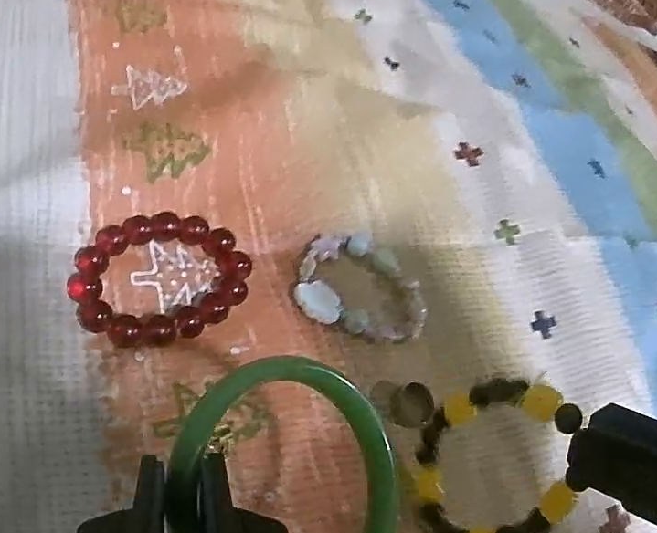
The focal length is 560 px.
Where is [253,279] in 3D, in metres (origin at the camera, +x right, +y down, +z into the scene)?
(-0.033, 0.006, 0.250)

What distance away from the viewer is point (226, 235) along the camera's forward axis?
0.832ft

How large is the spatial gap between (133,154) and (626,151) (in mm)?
441

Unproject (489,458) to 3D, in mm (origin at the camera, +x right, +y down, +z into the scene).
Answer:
(78, 84, 241)

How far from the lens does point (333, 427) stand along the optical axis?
22.2cm

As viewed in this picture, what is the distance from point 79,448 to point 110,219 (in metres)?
0.105

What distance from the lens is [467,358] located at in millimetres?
268

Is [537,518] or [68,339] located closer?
[537,518]

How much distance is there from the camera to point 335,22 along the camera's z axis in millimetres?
417

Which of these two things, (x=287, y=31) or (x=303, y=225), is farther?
(x=287, y=31)

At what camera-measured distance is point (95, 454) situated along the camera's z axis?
0.181 meters

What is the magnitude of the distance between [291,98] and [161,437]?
0.214m

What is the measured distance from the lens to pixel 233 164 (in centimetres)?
28.1

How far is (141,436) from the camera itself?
7.56 inches

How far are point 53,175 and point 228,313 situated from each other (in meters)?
0.103

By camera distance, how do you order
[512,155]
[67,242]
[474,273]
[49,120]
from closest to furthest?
1. [67,242]
2. [49,120]
3. [474,273]
4. [512,155]

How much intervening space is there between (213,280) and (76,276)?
5.9 cm

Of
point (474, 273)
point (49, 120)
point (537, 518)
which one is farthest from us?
point (474, 273)

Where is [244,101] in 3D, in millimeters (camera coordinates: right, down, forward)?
(-44, -95, 311)

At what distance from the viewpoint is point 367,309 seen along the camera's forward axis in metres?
0.262

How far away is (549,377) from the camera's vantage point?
0.924 ft

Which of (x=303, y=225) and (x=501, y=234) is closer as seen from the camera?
(x=303, y=225)

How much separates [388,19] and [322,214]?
0.823ft
